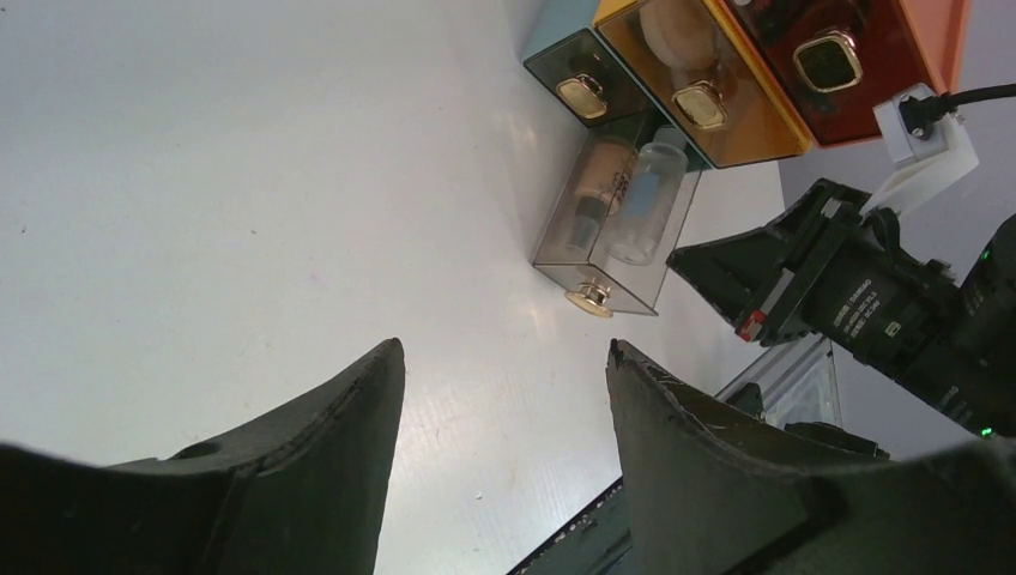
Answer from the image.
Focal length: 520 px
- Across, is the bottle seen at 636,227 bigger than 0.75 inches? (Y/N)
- Y
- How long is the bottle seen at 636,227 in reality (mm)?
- 101 millimeters
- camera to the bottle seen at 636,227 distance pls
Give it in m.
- 0.375 meters
